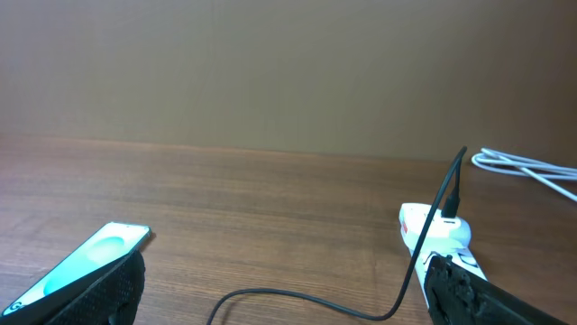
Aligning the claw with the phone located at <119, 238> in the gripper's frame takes 212 millimeters to the left and 170 millimeters down.
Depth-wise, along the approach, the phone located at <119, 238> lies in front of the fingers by 221 millimeters.
